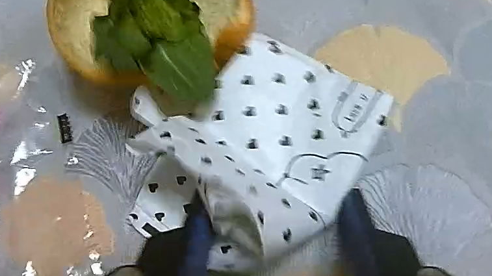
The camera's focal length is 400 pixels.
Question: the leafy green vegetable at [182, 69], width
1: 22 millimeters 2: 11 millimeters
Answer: 1

